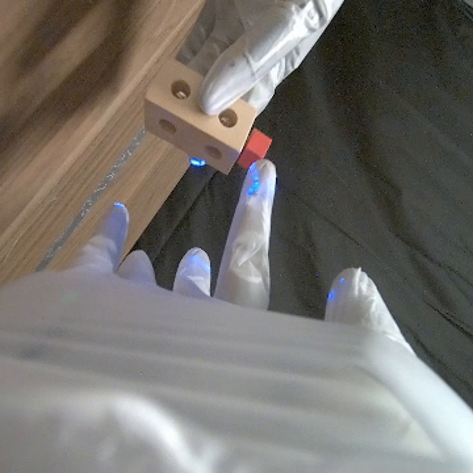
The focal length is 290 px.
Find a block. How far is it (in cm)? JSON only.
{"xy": [210, 137], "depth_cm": 16.4}
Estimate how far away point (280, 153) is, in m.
0.686
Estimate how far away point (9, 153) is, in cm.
21.6
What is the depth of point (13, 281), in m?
0.307
